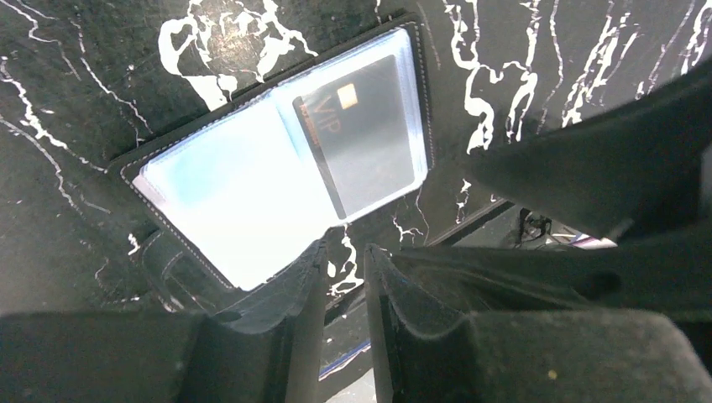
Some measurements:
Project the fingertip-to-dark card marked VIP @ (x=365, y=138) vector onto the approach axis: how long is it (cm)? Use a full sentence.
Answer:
Projected onto the approach axis, the distance from the fingertips to the dark card marked VIP @ (x=365, y=138) comes to 6.8 cm.
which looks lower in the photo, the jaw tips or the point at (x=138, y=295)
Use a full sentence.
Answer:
The point at (x=138, y=295) is lower in the photo.
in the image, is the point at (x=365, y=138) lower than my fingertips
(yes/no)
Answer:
No.
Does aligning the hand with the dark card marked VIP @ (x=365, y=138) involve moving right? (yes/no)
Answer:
yes
